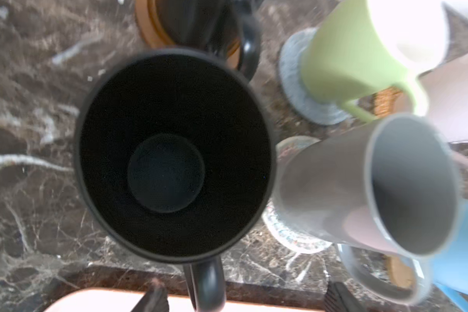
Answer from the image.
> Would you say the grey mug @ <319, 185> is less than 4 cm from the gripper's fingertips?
nope
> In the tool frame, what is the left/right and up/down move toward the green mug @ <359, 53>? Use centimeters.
right 8.7 cm / up 6.2 cm
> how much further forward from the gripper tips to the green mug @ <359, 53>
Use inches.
about 5.7 in
